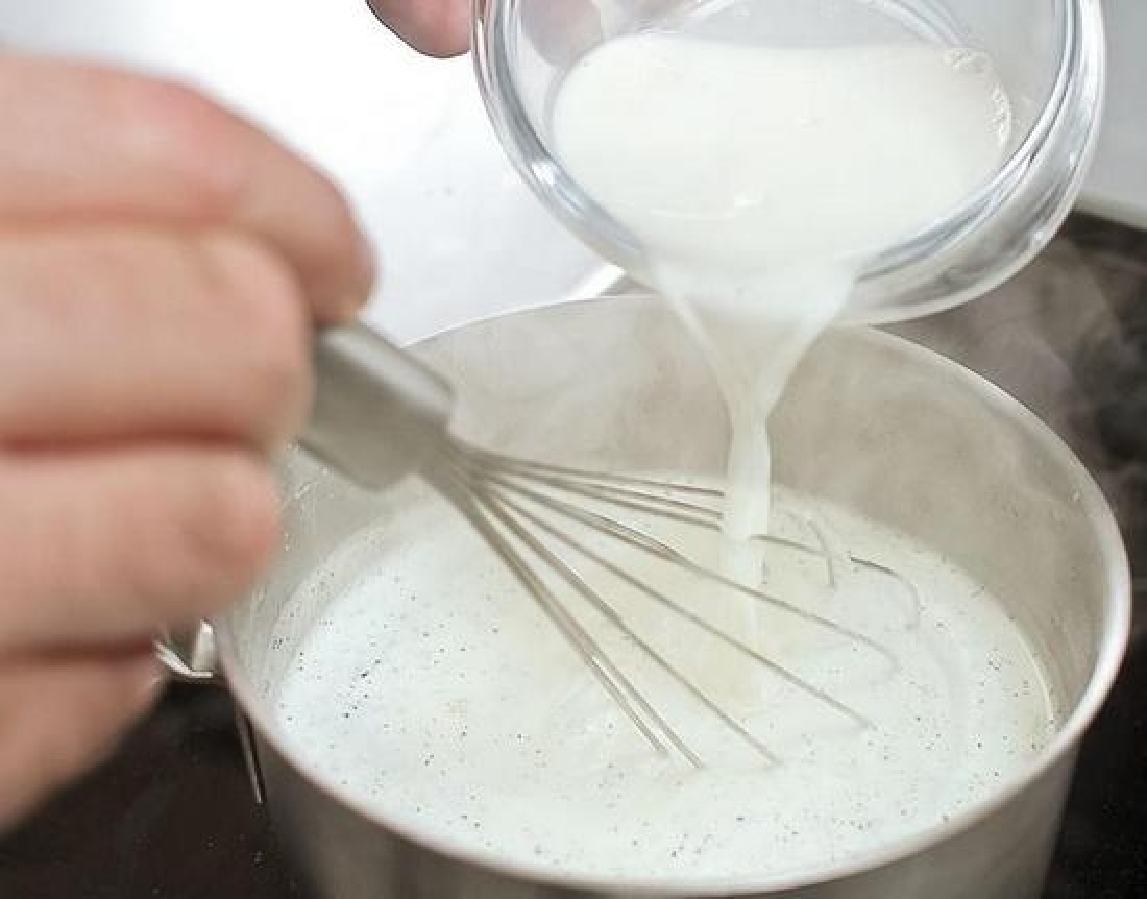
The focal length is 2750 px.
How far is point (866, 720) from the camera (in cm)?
50.4
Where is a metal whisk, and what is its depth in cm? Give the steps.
Location: (547, 526)
Opposite edges: (318, 376), (868, 722)
Span in the image = √((868 − 318)² + (722 − 376)²) = 650 px
Actual span ≈ 10.7 cm
Distance from the camera = focal length × actual span / span in the image = 2750 × 10.7 / 650 = 45.3 cm
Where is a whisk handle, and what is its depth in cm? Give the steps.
Location: (374, 407)
Opposite edges: (338, 328), (403, 476)
Span in the image = √((403 − 338)² + (476 − 328)²) = 162 px
Actual span ≈ 2.3 cm
Distance from the camera = focal length × actual span / span in the image = 2750 × 2.3 / 162 = 39.0 cm
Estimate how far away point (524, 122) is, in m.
0.469
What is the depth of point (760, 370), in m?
0.469
